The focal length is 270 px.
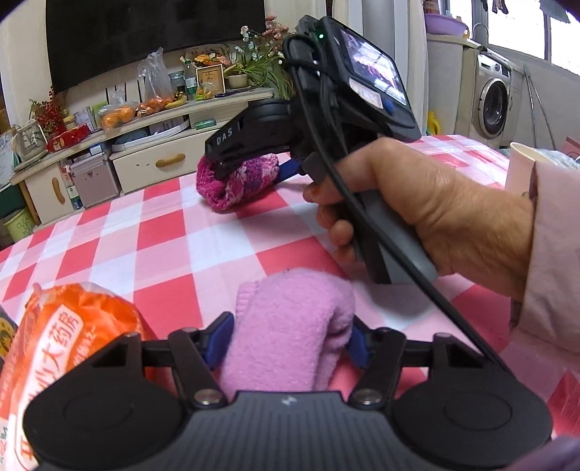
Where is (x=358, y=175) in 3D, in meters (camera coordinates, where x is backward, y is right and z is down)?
(-0.133, 0.036, -0.040)

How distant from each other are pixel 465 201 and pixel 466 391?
0.310ft

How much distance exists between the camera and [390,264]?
137mm

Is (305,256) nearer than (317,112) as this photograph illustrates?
No

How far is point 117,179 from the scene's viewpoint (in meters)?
1.073

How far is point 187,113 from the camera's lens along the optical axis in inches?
40.18

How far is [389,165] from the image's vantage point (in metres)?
0.122

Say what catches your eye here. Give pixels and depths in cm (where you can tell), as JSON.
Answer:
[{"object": "paper cup", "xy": [522, 167]}, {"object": "orange printed plastic bag", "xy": [73, 344], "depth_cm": 8.3}, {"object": "red-and-white checked tablecloth", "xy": [181, 246], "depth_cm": 23.2}, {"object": "pale pink fuzzy roll", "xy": [290, 326], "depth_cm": 10.2}]

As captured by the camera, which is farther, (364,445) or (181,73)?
(181,73)

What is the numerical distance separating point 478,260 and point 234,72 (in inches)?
56.58

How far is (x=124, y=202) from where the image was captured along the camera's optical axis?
315mm

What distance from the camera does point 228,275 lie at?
202mm

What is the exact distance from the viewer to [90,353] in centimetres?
8.6

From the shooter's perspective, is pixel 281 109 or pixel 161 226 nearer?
pixel 281 109

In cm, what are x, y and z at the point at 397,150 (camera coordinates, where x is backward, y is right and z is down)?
(-12.1, 5.4, -5.1)

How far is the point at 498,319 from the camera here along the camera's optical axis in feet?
0.491

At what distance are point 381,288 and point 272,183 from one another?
174 mm

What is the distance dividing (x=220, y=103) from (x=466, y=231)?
3.994 ft
